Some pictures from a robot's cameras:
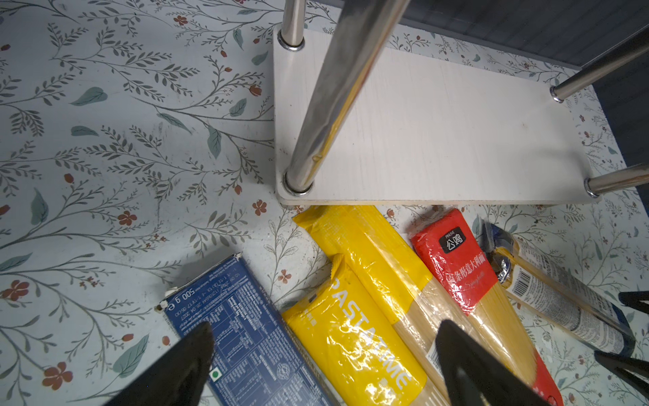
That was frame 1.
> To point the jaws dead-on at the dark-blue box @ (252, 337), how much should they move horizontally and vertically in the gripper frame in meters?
left: 0.063 m, then down: 0.105 m
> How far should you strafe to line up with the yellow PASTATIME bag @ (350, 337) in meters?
right: 0.029 m
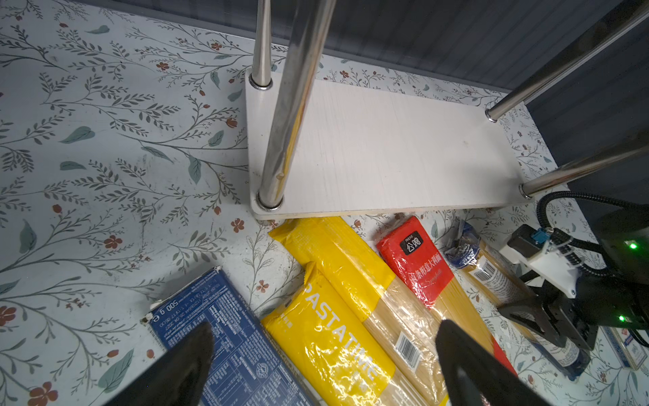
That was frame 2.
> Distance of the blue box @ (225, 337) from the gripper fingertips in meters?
0.178 m
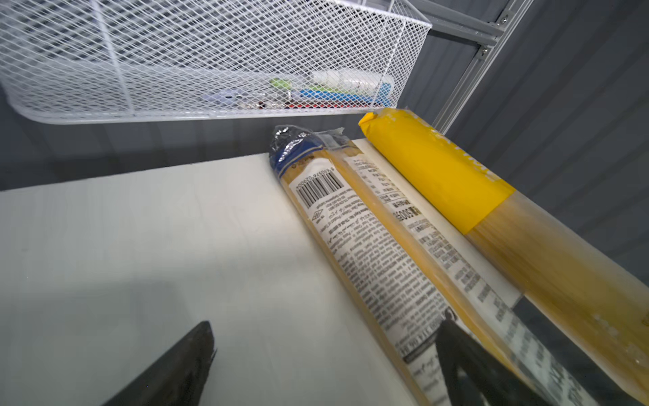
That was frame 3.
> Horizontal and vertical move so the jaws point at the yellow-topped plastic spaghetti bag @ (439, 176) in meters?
right: 0.106 m, then up: 0.016 m
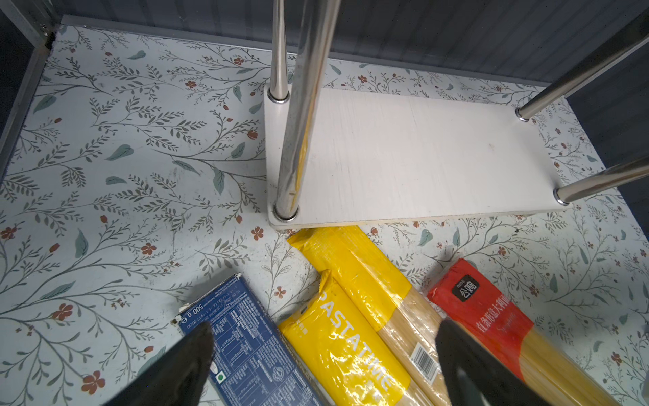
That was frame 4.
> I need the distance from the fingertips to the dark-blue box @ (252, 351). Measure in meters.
0.189 m
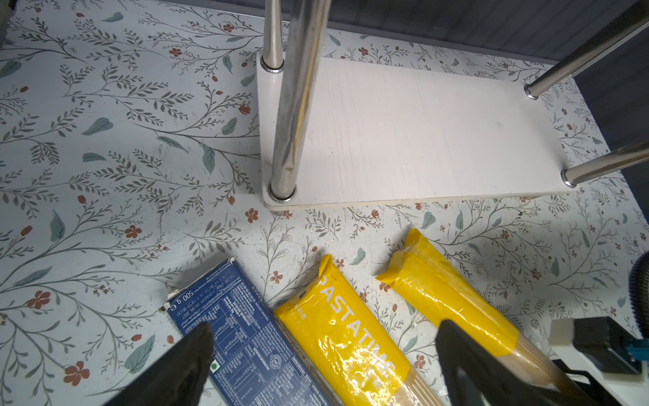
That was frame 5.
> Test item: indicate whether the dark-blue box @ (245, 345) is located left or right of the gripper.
left
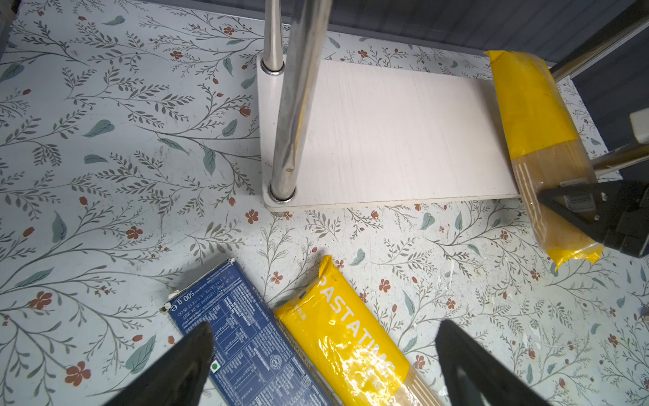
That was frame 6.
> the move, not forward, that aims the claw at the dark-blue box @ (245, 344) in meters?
left: 0.076 m, then down: 0.131 m
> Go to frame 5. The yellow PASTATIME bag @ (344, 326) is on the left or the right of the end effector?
right
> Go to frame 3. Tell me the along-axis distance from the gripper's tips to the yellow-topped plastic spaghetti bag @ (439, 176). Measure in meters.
0.132 m
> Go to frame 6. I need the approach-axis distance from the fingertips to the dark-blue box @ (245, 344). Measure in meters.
0.083 m
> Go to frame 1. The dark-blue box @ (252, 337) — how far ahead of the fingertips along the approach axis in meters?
0.071 m
